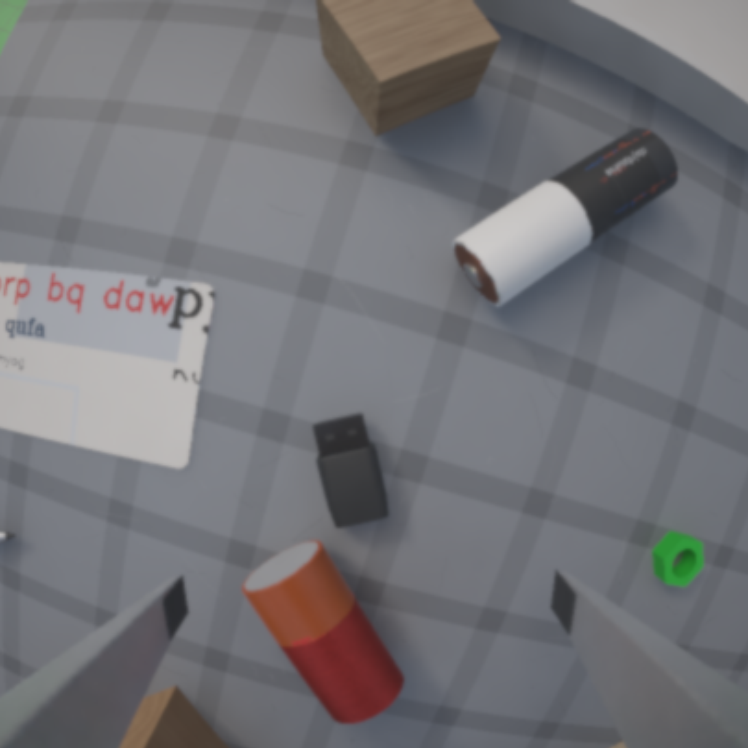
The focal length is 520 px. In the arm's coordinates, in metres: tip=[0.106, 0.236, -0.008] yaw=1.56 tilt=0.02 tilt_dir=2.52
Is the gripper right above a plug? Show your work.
Plug: pixel (349, 471)
Spot straight below the gripper: (367, 561)
Gap right in the picture ≈ -0.004 m
Gap up in the picture ≈ 0.030 m
Picture right, in the arm's axes = (cos(yaw), sin(yaw)) = (cos(1.56), sin(1.56)) = (0.011, 1.000)
Picture up, in the arm's axes = (-sin(yaw), cos(yaw)) = (-1.000, 0.011)
Move = gap right * picture right + gap up * picture up = -0.004 * (0.011, 1.000) + 0.030 * (-1.000, 0.011) = (-0.030, -0.004) m
Goal = tip + move = (0.106, 0.236) + (-0.030, -0.004) = (0.076, 0.232) m
Length of the move = sqrt((-0.030)^2 + (-0.004)^2) = 0.030 m
Lined up (within 0.02 m)? 0.030 >= 0.02, so no
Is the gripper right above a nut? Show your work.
Nut: pixel (686, 562)
Spot straight below the gripper: (367, 561)
Gap right in the picture ≈ 0.108 m
Gap up in the picture ≈ -0.007 m
Picture right, in the arm's axes = (cos(yaw), sin(yaw)) = (cos(1.56), sin(1.56)) = (0.011, 1.000)
Picture up, in the arm's axes = (-sin(yaw), cos(yaw)) = (-1.000, 0.011)
Move = gap right * picture right + gap up * picture up = 0.108 * (0.011, 1.000) + (-0.007) * (-1.000, 0.011) = (0.008, 0.108) m
Goal = tip + move = (0.106, 0.236) + (0.008, 0.108) = (0.114, 0.344) m
Length of the move = sqrt(0.008^2 + 0.108^2) = 0.108 m
Lined up (within 0.02 m)? 0.108 >= 0.02, so no
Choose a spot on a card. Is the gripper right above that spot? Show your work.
Card: pixel (91, 359)
Spot straight below the gripper: (367, 561)
Gap right in the picture ≈ -0.083 m
Gap up in the picture ≈ 0.064 m
Picture right, in the arm's axes = (cos(yaw), sin(yaw)) = (cos(1.56), sin(1.56)) = (0.011, 1.000)
Picture up, in the arm's axes = (-sin(yaw), cos(yaw)) = (-1.000, 0.011)
Move = gap right * picture right + gap up * picture up = -0.083 * (0.011, 1.000) + 0.064 * (-1.000, 0.011) = (-0.065, -0.082) m
Goal = tip + move = (0.106, 0.236) + (-0.065, -0.082) = (0.041, 0.154) m
Length of the move = sqrt((-0.065)^2 + (-0.082)^2) = 0.105 m
Lined up (within 0.02 m)? 0.105 >= 0.02, so no
